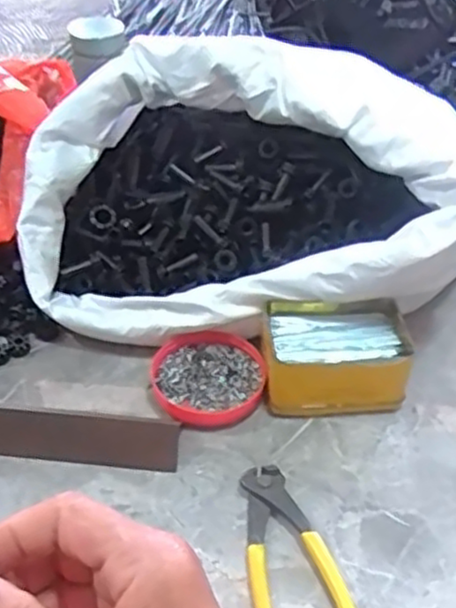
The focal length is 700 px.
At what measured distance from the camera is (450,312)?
65.5cm

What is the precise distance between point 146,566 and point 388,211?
0.445m

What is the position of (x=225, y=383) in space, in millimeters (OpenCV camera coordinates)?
(-2, 66, 576)

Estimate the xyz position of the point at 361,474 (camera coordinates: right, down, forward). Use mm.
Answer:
(100, 128, 517)

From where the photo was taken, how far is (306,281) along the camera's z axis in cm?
56.5

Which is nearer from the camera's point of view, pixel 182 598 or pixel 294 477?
pixel 182 598

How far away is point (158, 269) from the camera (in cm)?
62.4

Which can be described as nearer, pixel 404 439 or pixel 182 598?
pixel 182 598

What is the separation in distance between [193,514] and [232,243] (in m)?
0.245

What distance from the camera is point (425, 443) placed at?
540 mm

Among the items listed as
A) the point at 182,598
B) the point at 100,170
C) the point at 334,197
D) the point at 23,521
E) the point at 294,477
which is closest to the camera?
the point at 182,598

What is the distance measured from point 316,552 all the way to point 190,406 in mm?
162

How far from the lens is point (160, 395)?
56.3 centimetres

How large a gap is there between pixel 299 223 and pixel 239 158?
10.0 centimetres

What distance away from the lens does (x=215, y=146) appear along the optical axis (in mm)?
698

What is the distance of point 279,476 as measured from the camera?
498 mm

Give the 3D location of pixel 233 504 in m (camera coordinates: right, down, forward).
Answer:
(0.004, 0.145, 0.494)

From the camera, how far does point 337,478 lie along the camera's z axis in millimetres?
513

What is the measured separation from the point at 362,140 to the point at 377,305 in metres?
0.131

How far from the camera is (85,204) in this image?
0.727 meters

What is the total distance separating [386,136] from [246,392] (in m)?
0.228

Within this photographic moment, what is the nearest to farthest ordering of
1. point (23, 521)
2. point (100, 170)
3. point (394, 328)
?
point (23, 521) → point (394, 328) → point (100, 170)

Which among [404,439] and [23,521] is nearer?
[23,521]
